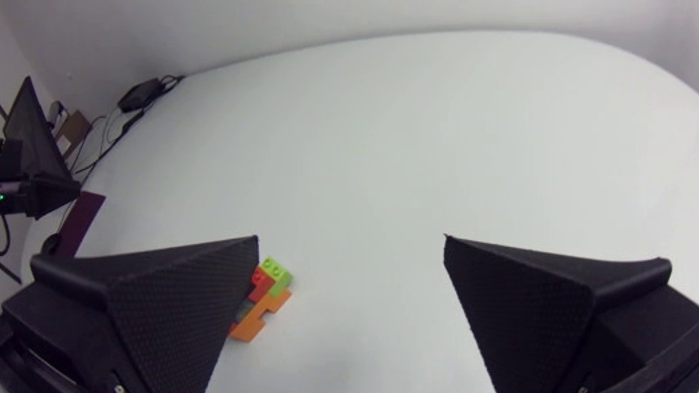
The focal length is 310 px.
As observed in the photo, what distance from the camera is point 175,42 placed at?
81.9 centimetres

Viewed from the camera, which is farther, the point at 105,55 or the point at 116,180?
the point at 105,55

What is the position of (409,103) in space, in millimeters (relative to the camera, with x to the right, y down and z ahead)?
(97, -147, 467)

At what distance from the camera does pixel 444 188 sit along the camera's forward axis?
0.35m

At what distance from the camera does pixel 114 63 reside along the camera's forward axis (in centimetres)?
98.2

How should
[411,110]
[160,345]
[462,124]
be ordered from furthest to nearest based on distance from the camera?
1. [411,110]
2. [462,124]
3. [160,345]

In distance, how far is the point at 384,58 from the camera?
57.9 cm

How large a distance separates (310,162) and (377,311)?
24.5cm

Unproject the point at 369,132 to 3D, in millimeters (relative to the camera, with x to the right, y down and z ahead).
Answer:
(30, -97, 454)

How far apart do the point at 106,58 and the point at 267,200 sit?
1.29m

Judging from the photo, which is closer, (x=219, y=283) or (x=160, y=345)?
(x=160, y=345)

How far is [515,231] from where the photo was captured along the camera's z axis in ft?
0.96

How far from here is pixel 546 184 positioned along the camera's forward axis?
311 mm

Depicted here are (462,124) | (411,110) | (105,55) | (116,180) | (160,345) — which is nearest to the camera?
(160,345)

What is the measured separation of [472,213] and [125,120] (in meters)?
1.24

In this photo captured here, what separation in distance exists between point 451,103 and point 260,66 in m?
0.54

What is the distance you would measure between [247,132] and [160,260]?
0.54m

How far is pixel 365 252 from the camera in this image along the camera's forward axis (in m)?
0.34

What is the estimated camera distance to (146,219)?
50.4cm

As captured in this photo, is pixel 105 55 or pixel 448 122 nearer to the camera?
pixel 448 122

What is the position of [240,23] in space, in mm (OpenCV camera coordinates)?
(-308, -473, 713)

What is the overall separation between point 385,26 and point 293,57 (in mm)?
249

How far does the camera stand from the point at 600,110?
1.107 ft
